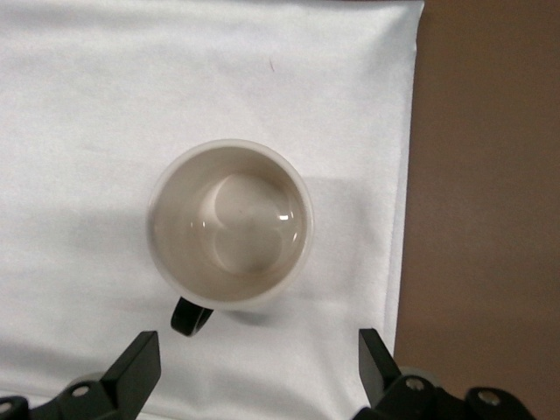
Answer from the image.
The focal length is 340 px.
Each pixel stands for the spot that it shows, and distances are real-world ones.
spatial distance the point at [24, 290] to the point at [492, 209]: 38 cm
sensor-to-point at [492, 209] distance: 27 cm
the point at [255, 109] / the point at [345, 248] distance: 13 cm
depth to the point at [24, 290]: 28 cm
depth of the point at [333, 193]: 27 cm
distance from camera to the point at [345, 248]: 26 cm
